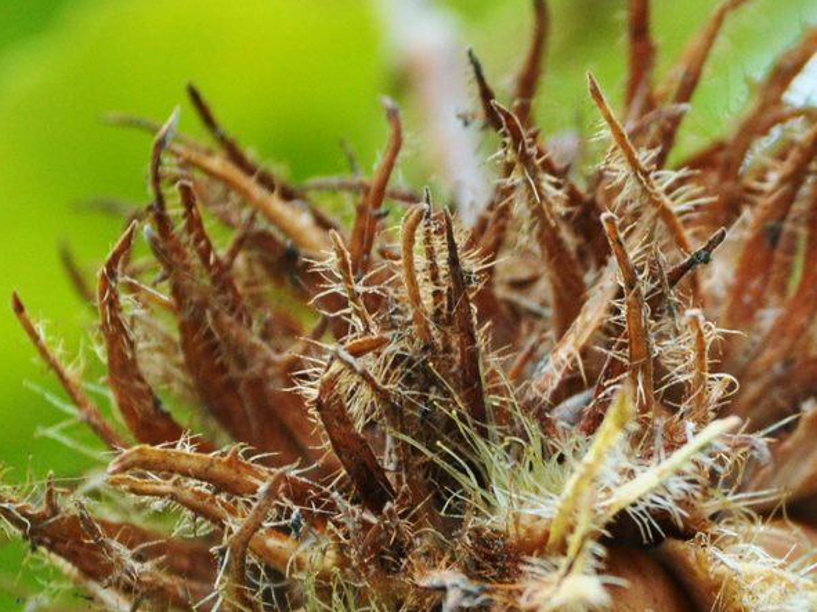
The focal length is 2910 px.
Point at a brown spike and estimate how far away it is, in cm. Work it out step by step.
Pixel: (123, 352)
Edge pixels: (120, 231), (148, 441)
Span in pixels = √((148 − 120)² + (441 − 231)²) = 212 px
True span ≈ 1.1 cm
Depth = focal length × true span / span in pixels = 2910 × 1.1 / 212 = 15.1 cm
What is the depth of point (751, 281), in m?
0.159
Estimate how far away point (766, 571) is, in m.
0.147
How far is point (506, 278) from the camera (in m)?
0.158
